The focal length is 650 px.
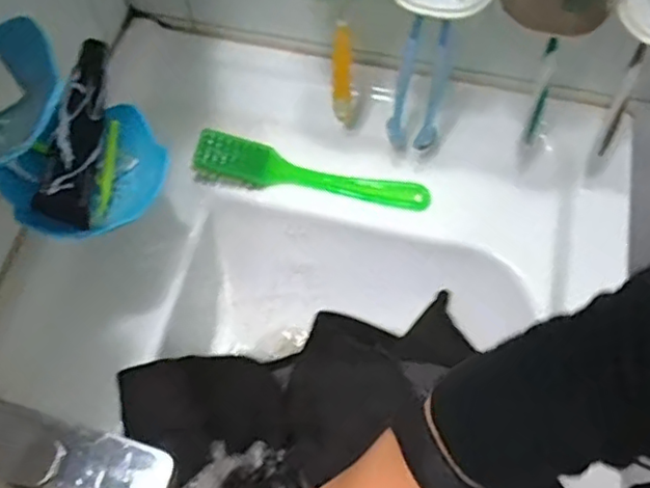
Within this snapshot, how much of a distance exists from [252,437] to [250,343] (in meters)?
0.110

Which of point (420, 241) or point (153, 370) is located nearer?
point (153, 370)

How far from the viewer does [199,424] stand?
0.516 meters

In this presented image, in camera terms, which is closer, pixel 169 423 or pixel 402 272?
pixel 169 423

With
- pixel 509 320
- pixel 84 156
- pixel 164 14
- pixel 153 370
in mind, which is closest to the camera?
pixel 84 156

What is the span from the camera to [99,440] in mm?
376

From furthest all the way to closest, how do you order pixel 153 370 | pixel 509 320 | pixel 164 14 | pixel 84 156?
1. pixel 164 14
2. pixel 509 320
3. pixel 153 370
4. pixel 84 156

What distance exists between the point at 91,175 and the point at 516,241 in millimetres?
344

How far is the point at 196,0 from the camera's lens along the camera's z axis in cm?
59.1

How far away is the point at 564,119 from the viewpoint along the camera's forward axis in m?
0.576

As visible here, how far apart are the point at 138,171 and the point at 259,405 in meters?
0.239

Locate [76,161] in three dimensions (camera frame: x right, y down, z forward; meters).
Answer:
(-0.168, -0.056, 0.438)

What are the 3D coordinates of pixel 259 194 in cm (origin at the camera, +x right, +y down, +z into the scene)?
(-5.8, -4.4, 57.3)

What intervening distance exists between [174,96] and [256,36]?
100mm

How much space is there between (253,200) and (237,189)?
1.8 cm

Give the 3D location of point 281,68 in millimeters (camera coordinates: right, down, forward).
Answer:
(-41, -166, 610)

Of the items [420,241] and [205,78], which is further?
[205,78]

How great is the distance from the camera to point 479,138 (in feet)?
1.932

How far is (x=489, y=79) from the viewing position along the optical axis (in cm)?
58.5

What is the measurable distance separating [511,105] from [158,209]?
0.330 metres

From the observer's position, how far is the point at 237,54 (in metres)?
0.616

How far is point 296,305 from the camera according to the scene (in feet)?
2.073

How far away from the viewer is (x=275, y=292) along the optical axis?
2.062 ft
